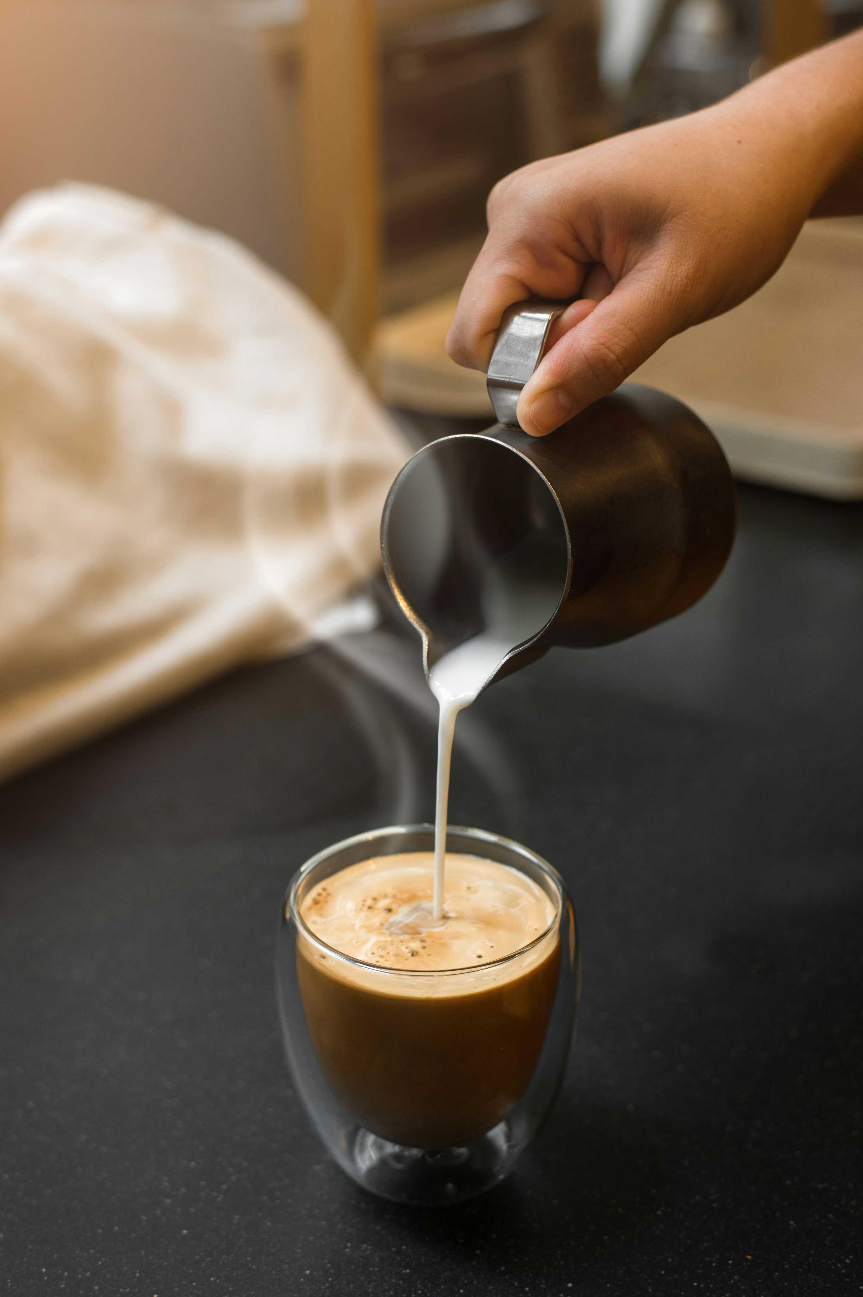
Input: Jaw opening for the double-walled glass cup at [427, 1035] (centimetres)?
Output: 8.1 centimetres wide.
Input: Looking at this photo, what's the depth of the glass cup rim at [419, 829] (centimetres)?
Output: It's roughly 57.2 centimetres from the lens.
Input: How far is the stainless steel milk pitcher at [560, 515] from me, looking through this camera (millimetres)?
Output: I'd estimate 530 millimetres.
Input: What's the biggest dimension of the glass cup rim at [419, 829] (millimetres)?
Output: It measures roughly 82 millimetres.
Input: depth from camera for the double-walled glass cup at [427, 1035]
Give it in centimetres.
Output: Roughly 51.4 centimetres from the viewpoint.
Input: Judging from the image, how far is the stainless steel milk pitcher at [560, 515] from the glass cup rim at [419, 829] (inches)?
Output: About 4.3 inches, straight-line.
